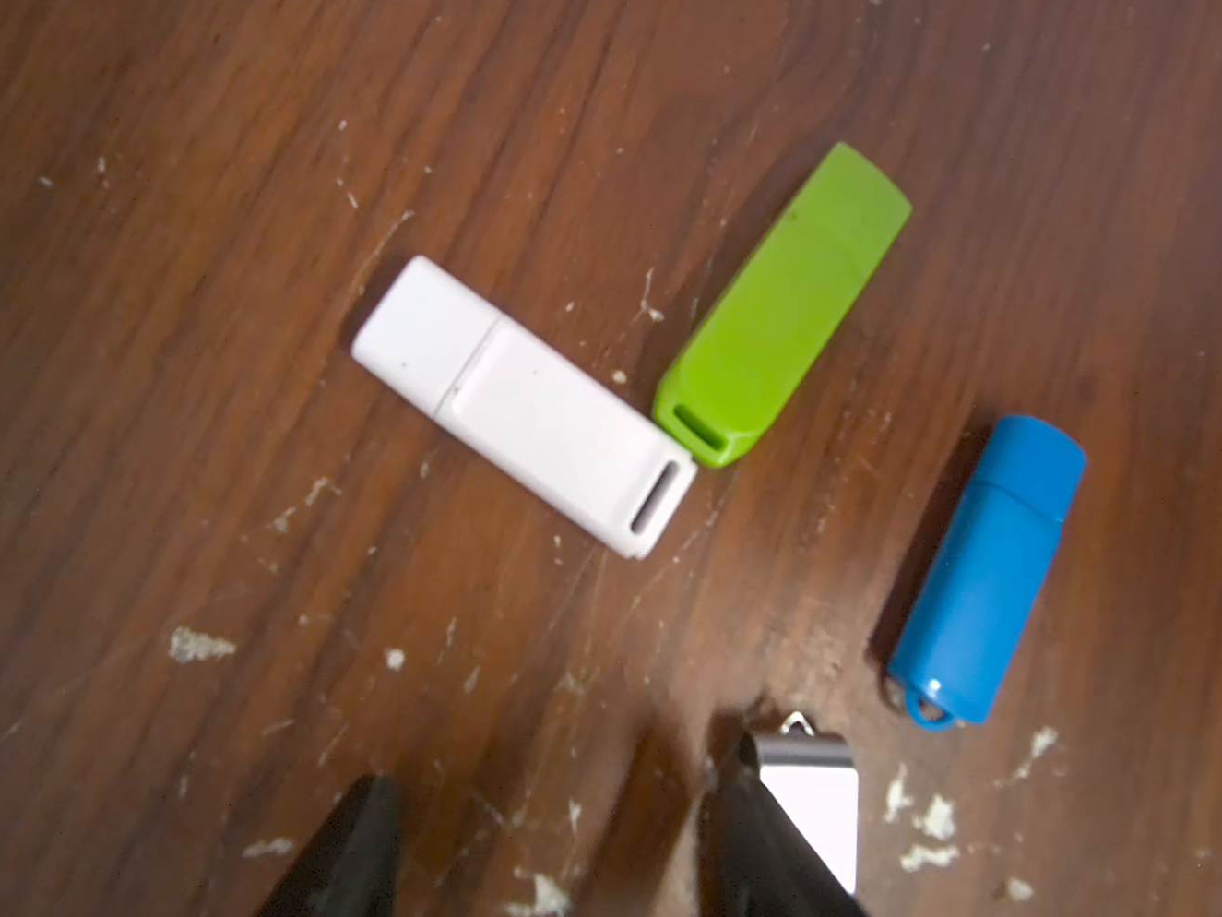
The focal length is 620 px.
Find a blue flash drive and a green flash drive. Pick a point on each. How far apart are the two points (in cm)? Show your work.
Blue flash drive: at (987, 568), depth ≈ 10.9 cm
Green flash drive: at (778, 309), depth ≈ 10.6 cm
Gap across the image ≈ 5.6 cm
Depth gap = 10.9 − 10.6 = 0.3 cm
Distance = √(gap across the image² + depth gap²) = √(5.6² + 0.3²) = 5.6 cm
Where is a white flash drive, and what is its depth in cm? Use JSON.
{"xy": [528, 407], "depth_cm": 9.8}
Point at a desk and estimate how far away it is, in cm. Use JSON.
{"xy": [60, 221], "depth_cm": 9.8}
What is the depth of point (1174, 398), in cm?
12.8
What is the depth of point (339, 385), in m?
0.101
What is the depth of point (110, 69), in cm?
10.1
